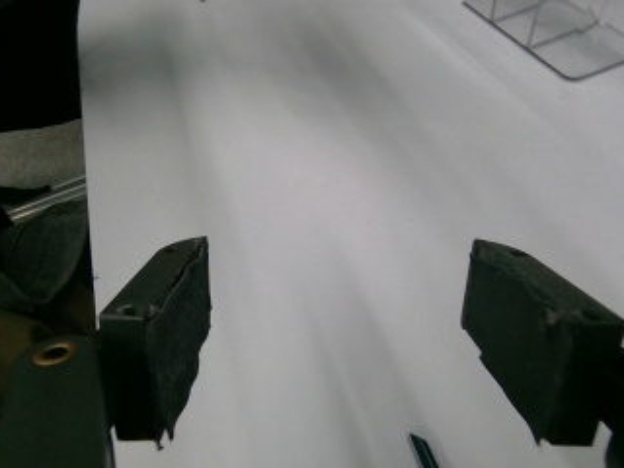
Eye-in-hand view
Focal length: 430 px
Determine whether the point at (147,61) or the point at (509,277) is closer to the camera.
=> the point at (509,277)
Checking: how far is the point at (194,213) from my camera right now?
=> 253 mm
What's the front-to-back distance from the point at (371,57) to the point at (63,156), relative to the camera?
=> 824 mm
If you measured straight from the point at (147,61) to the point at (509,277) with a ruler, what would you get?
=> 368 mm
